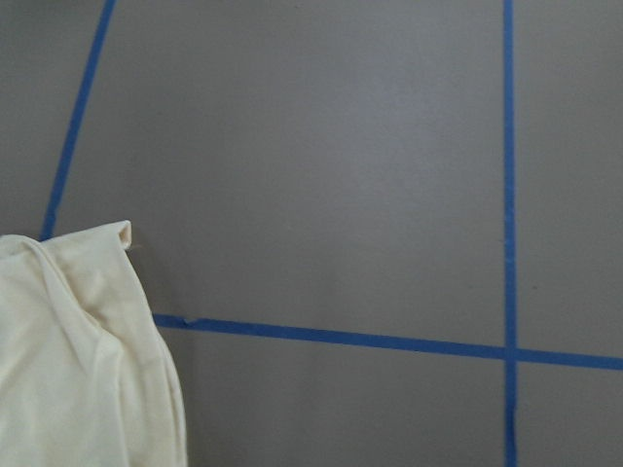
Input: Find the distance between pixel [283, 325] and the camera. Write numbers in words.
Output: three hundred sixty-six millimetres
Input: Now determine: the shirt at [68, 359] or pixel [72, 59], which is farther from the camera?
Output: pixel [72, 59]
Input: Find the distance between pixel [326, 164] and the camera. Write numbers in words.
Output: four hundred seven millimetres
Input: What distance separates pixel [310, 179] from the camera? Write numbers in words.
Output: four hundred two millimetres
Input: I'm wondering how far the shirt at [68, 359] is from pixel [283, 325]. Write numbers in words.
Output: one hundred sixty-eight millimetres
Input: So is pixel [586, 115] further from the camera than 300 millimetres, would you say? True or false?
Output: true
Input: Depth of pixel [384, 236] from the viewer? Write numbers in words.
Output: three hundred eighty-nine millimetres
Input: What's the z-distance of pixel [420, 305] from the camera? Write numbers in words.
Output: three hundred seventy-four millimetres
